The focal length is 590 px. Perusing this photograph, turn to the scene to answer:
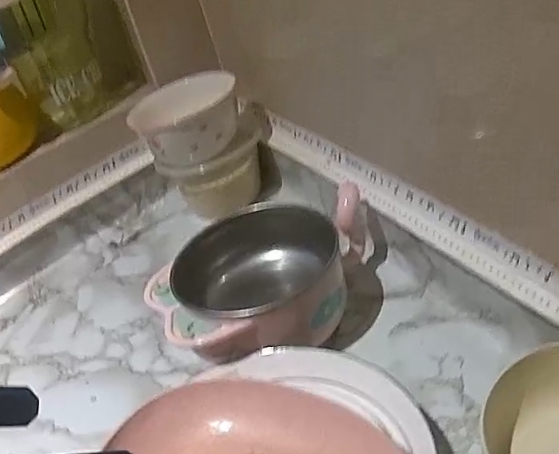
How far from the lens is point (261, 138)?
608 millimetres

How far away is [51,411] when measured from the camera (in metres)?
0.45

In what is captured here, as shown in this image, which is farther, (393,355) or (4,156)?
(4,156)

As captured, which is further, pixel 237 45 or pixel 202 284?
pixel 237 45

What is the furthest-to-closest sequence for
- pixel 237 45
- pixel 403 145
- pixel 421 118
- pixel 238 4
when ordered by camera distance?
pixel 237 45
pixel 238 4
pixel 403 145
pixel 421 118

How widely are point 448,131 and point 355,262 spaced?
0.480 ft

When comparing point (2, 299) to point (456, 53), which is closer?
point (456, 53)

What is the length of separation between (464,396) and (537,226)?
11.9 centimetres

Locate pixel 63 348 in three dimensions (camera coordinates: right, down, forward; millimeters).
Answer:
(-198, 104, 515)

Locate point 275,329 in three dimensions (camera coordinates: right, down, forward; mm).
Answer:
(-3, 66, 383)

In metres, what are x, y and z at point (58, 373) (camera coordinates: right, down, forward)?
(-0.195, 0.121, 0.488)

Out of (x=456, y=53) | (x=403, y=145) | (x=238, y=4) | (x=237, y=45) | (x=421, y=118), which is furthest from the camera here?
(x=237, y=45)

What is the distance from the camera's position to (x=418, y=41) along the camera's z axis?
347mm

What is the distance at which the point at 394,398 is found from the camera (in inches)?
13.20

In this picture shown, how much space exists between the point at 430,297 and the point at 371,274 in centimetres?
5.8

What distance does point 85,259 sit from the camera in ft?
2.05

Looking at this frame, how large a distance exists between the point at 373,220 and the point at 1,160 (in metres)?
0.39

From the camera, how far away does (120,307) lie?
53.8cm

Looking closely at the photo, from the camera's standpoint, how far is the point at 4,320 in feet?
1.91

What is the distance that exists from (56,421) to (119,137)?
314 millimetres

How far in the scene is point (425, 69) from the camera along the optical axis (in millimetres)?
354

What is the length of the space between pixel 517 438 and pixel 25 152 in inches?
21.26

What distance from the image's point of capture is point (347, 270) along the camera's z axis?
49.1cm
